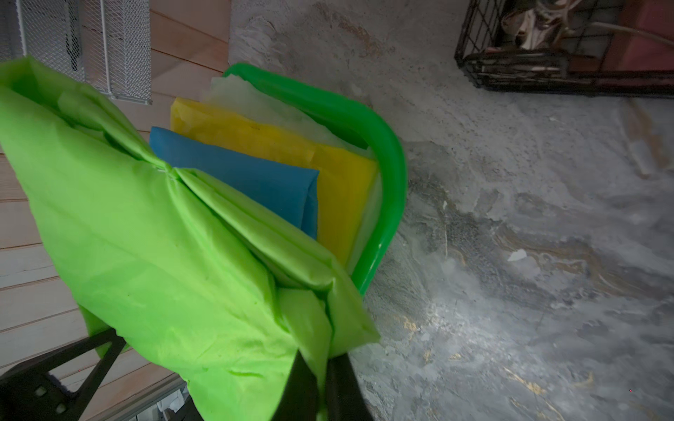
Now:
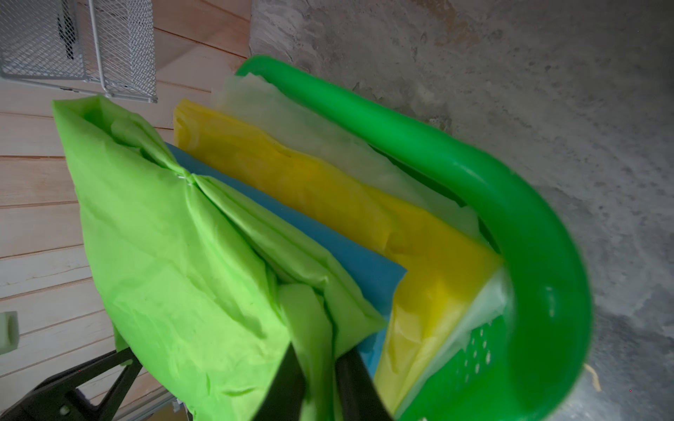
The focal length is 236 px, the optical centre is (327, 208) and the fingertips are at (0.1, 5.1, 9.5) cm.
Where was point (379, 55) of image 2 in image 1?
[326, 65]
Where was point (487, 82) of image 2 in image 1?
[390, 79]
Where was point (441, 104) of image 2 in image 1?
[366, 96]
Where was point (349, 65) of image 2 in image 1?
[306, 73]
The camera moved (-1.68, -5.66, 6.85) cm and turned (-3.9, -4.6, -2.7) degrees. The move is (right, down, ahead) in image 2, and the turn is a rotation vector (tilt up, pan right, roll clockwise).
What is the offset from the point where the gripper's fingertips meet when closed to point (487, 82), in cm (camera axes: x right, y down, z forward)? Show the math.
Same point in image 1: (390, 79)
Lens distortion: small
Without the rotation = (390, 79) rotated by (3.9, 4.6, 2.7) degrees = (421, 57)
Disparity in x = 421 - 487 = -66 px
Pixels from centre = 421 - 327 = 94 px
Depth = (focal length * move right - pixels from centre * move ahead) / disparity = (236 * (-1.68) - 94 * 6.85) / (-66) = (-396.48 - 643.9) / (-66) = -1040.38 / (-66) = 15.8 cm
Right of the camera: about 10.8 cm
Down from the camera: about -7.9 cm
Offset = (right, down, depth) - fingertips = (10.8, -7.9, 15.8) - (0.1, 5.1, 9.5) = (10.7, -13.0, 6.3) cm
Is that point where the fingertips would close? no
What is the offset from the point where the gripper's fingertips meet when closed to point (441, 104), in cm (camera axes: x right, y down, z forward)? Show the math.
Same point in image 1: (366, 96)
Lens distortion: small
Without the rotation = (366, 96) rotated by (3.9, 4.6, 2.7) degrees = (394, 76)
Disparity in x = 394 - 441 = -47 px
Pixels from centre = 394 - 327 = 67 px
Depth = (focal length * move right - pixels from centre * move ahead) / disparity = (236 * (-1.68) - 67 * 6.85) / (-47) = (-396.48 - 458.95) / (-47) = -855.43 / (-47) = 18.2 cm
Right of the camera: about 8.8 cm
Down from the camera: about -7.5 cm
Offset = (right, down, depth) - fingertips = (8.8, -7.5, 18.2) - (0.1, 5.1, 9.5) = (8.7, -12.6, 8.7) cm
Is that point where the fingertips would close? no
